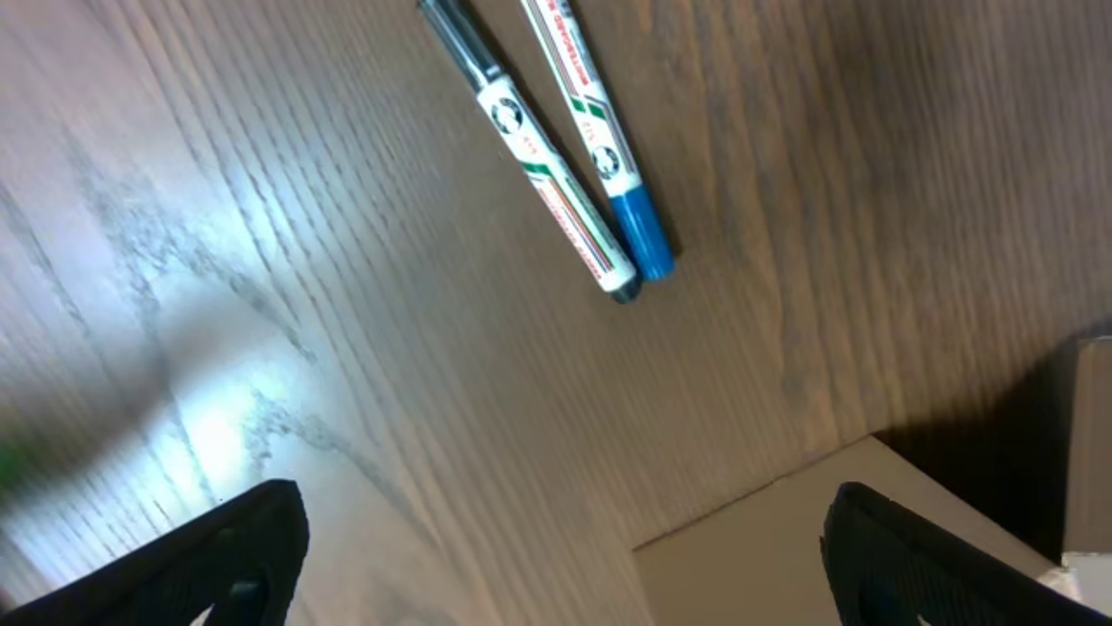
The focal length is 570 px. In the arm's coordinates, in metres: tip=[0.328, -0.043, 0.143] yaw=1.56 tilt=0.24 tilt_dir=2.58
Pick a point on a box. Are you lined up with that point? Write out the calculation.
Box: pixel (732, 572)
Going straight down, the gripper lands at: (513, 302)
Error right in the picture ≈ 0.091 m
Error up in the picture ≈ -0.112 m
Picture right, in the arm's axes = (cos(yaw), sin(yaw)) = (cos(1.56), sin(1.56)) = (0.011, 1.000)
Picture up, in the arm's axes = (-sin(yaw), cos(yaw)) = (-1.000, 0.011)
Move = error right × picture right + error up × picture up = 0.091 × (0.011, 1.000) + (-0.112) × (-1.000, 0.011) = (0.113, 0.090) m
Target = tip + move = (0.328, -0.043) + (0.113, 0.090) = (0.441, 0.047) m
Distance to move = √(0.113² + 0.090²) = 0.144 m
Lined up (within 0.02 m)? 0.144 ≥ 0.02, so no
